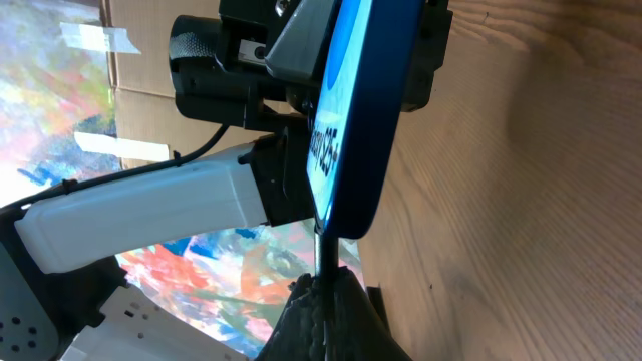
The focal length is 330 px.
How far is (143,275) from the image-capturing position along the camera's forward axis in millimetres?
1053

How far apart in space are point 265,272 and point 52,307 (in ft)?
2.655

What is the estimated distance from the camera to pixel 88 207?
0.746 feet

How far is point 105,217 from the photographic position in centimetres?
23.0

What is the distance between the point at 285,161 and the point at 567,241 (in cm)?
18.6

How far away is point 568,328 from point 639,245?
64 mm

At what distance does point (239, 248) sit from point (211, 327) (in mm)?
414

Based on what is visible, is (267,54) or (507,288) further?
(507,288)

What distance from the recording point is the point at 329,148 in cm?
6.1

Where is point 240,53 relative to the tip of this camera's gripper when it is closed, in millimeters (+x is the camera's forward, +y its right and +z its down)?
(53, -35, -92)

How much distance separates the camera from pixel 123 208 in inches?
9.02

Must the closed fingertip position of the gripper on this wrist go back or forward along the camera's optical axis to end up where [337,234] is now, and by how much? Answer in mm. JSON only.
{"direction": "back", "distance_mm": 43}

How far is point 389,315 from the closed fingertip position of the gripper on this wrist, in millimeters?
423

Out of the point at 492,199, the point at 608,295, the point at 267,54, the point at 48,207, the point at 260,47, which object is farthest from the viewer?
the point at 492,199

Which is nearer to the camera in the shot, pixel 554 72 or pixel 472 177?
pixel 554 72

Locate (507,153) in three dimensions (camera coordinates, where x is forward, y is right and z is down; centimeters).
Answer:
(27.3, 16.0, -2.1)

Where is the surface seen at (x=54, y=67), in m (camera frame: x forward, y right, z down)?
(0.721, -0.589, -0.249)

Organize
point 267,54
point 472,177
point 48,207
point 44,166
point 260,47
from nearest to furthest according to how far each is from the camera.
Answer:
point 267,54 → point 260,47 → point 48,207 → point 472,177 → point 44,166

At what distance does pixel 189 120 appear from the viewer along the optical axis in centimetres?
76.5

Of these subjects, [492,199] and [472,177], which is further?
[472,177]

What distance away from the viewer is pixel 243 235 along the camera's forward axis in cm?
95.6

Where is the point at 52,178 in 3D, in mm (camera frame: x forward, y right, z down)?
(863, -711, 0)

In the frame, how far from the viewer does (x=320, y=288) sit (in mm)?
82

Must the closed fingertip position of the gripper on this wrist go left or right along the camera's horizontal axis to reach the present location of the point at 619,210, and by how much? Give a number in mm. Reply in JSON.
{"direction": "right", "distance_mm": 163}

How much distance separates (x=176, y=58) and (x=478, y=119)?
27.9cm

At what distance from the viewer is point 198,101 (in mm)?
215

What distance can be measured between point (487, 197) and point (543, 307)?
105 mm
